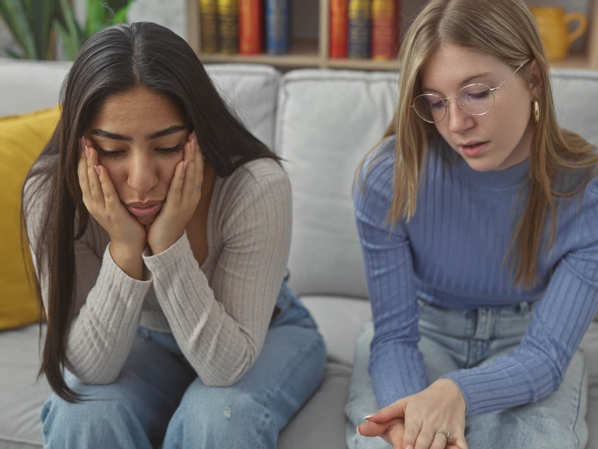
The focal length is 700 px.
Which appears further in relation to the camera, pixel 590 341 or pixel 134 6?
pixel 134 6

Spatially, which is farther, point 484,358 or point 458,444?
point 484,358

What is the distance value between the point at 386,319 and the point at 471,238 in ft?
0.68

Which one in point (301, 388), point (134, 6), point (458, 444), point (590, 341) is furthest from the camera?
point (134, 6)

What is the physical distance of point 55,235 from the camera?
3.67 ft

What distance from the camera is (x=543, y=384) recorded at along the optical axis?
1110mm

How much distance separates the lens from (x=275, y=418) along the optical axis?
113cm

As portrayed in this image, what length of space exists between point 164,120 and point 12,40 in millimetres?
2031

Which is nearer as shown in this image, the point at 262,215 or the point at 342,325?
the point at 262,215

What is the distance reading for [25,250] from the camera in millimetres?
1387

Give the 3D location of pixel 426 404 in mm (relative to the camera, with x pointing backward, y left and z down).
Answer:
(-1018, -185, 262)

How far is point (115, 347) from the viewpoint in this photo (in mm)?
1115

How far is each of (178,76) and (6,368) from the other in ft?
2.30

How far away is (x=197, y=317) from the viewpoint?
109 centimetres

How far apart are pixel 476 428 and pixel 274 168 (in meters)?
0.53

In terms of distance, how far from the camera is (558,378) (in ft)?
3.69

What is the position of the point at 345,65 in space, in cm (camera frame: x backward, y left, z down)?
(-229, -15, -52)

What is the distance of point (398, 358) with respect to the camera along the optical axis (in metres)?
1.18

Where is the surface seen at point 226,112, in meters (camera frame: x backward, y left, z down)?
(-1.12, 0.12, -0.18)

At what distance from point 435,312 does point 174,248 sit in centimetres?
52

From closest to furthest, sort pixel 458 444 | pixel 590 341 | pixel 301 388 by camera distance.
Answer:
1. pixel 458 444
2. pixel 301 388
3. pixel 590 341

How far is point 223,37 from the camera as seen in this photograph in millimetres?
2382

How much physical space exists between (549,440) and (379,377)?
0.28 meters
